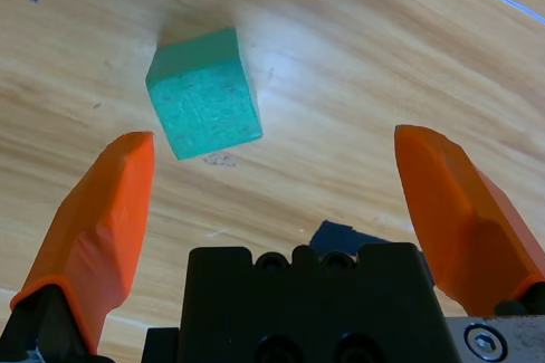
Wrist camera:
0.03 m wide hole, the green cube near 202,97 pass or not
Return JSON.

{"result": false}

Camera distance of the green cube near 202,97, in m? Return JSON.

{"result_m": 0.181}

